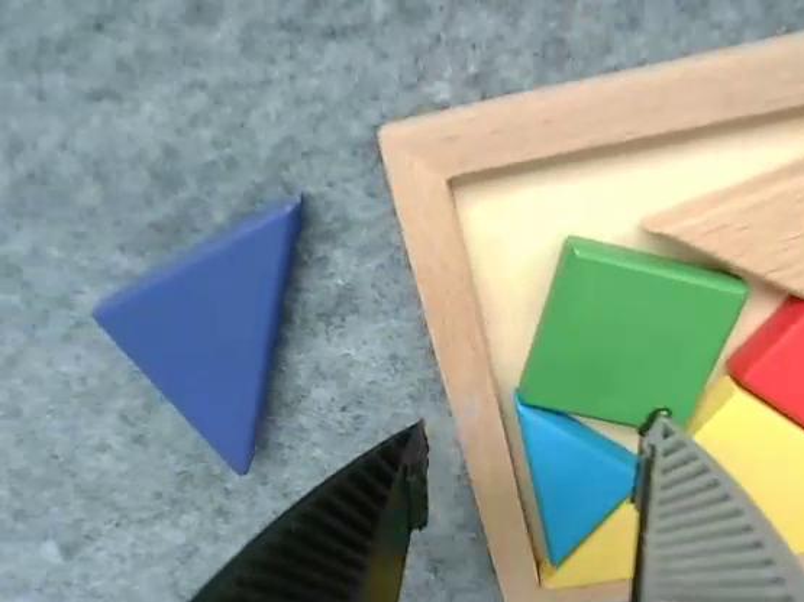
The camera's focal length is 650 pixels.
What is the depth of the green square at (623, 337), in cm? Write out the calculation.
True span: about 3.5 cm
Edges: (541, 315), (713, 363)
Span in the image = sqrt((713 - 541)^2 + (363 - 315)^2) = 179 px
Distance = focal length * true span / span in the image = 650 * 3.5 / 179 = 12.7 cm
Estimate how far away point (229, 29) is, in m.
0.111
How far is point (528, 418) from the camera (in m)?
0.137
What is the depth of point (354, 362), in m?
0.142
